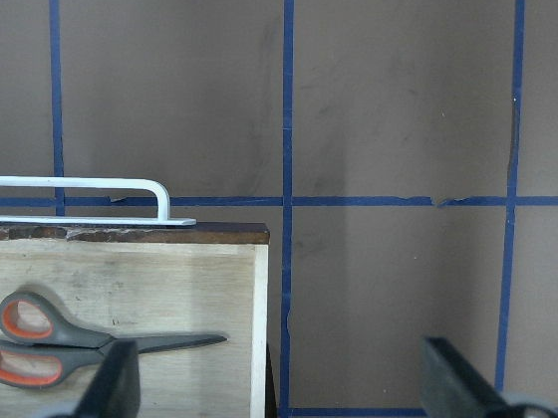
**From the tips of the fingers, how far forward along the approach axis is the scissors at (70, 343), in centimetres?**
21.3 cm

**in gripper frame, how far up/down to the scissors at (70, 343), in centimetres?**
down by 9.8 cm

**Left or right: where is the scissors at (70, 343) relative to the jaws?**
left

